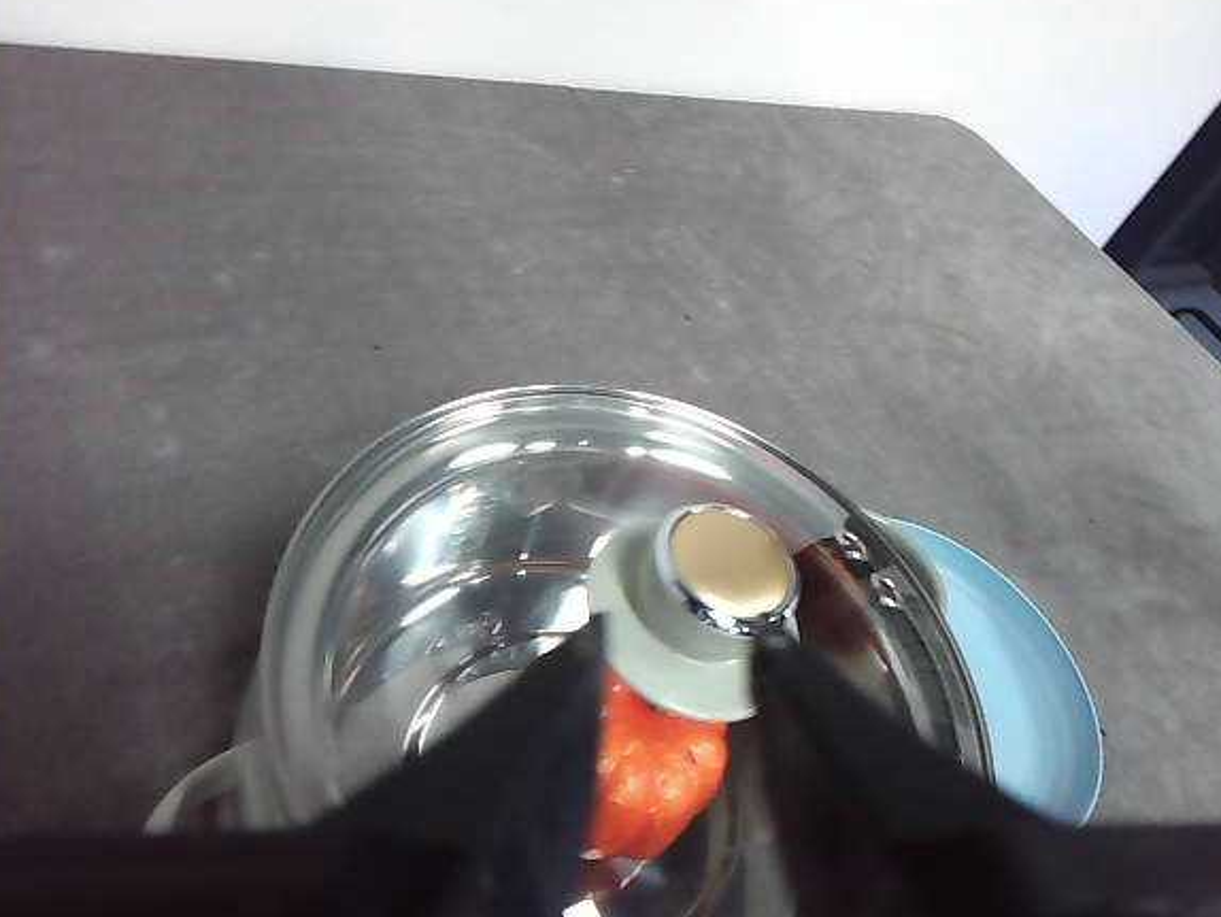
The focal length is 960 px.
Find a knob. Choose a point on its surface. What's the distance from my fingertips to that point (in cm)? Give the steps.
Where the fingertips would meet: pixel (679, 643), depth ~ 13.3 cm
Knob: pixel (707, 588), depth ~ 26.4 cm
Ahead = object depth - fingertip depth = 26.4 - 13.3 = 13.1 cm
Right of the fingertips ~ 0.7 cm
Down from the fingertips ~ 1.2 cm
Total distance = sqrt(ahead**2 + right**2 + down**2) = sqrt(13.1**2 + 0.7**2 + 1.2**2) = 13.2 cm
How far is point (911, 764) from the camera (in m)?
0.09
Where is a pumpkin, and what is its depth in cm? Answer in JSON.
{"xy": [658, 762], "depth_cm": 30.4}
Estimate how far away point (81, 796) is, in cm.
34.5
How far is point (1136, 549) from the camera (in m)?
0.69
